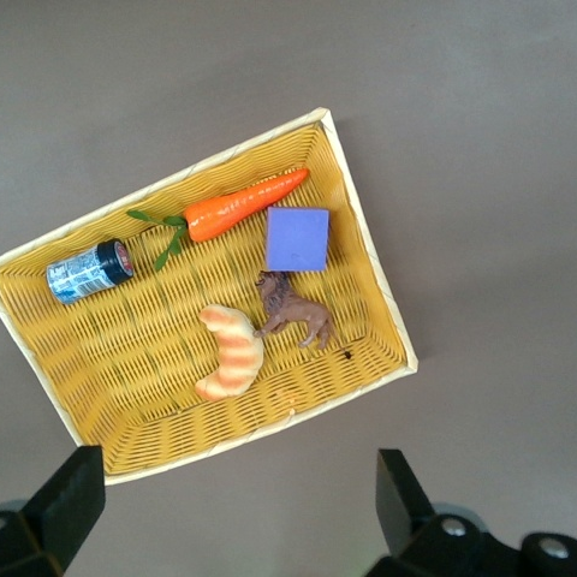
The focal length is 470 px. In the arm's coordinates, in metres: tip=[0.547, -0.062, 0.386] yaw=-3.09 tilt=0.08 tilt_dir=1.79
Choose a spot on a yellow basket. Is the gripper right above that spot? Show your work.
Yellow basket: at (33, 348)
Going straight down, the gripper lands at: (257, 281)
Error right in the picture ≈ -0.244 m
Error up in the picture ≈ -0.065 m
Picture right, in the arm's axes = (cos(yaw), sin(yaw)) = (cos(-3.09), sin(-3.09)) = (-0.999, -0.052)
Picture up, in the arm's axes = (-sin(yaw), cos(yaw)) = (0.052, -0.999)
Move = error right * picture right + error up * picture up = -0.244 * (-0.999, -0.052) + (-0.065) * (0.052, -0.999) = (0.240, 0.078) m
Goal = tip + move = (0.547, -0.062) + (0.240, 0.078) = (0.787, 0.016) m
Length of the move = sqrt(0.240^2 + 0.078^2) = 0.252 m
Lined up (within 0.02 m)? 0.252 >= 0.02, so no
